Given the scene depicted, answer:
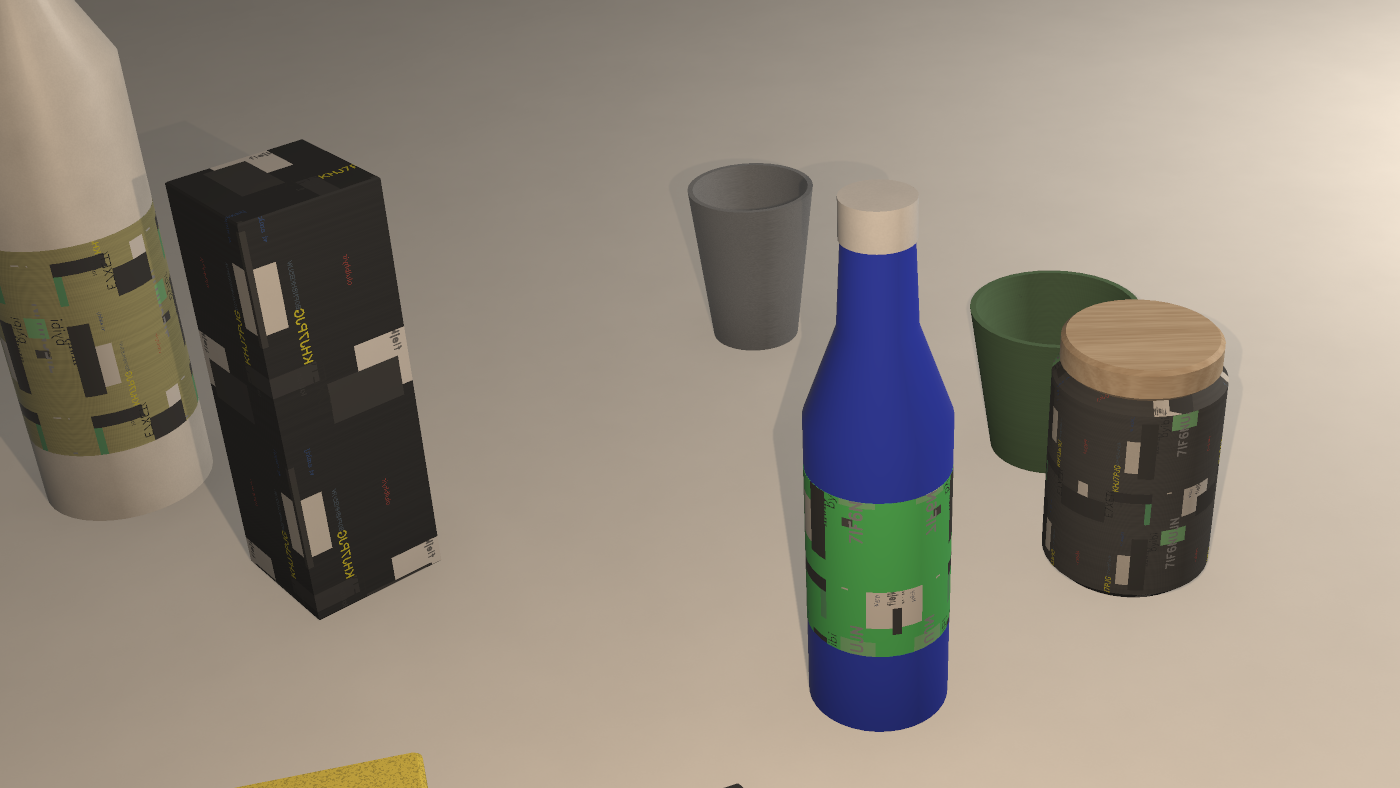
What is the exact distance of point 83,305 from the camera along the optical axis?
0.818 metres

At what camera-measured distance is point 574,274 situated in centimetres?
110.6

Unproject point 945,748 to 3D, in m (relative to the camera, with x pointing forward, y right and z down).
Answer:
(0.694, 0.102, 0.147)

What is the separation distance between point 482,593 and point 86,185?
27.0 cm

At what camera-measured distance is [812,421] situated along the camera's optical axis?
651 mm

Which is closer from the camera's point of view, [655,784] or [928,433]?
[928,433]

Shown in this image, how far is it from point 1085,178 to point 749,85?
32.9cm

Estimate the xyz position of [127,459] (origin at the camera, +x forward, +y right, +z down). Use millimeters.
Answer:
(863, -295, 34)

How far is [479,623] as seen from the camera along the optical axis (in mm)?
785

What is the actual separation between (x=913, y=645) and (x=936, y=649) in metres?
0.016

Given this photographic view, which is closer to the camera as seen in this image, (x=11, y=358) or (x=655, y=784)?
(x=655, y=784)

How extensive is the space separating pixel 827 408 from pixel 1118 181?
62.0 cm

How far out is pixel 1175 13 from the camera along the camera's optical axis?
1.508 m

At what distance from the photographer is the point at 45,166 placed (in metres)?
0.782

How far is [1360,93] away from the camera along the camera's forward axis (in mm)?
1313

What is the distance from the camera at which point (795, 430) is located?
920mm

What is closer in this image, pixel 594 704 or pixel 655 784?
pixel 655 784
